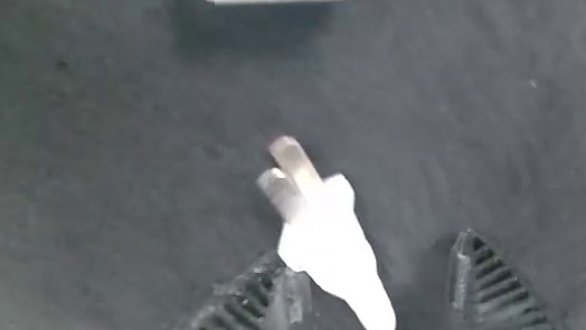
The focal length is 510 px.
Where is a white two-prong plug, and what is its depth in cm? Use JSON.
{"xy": [324, 245], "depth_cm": 11.3}
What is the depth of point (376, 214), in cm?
12.2
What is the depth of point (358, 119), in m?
0.113
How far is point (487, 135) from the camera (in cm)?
11.7
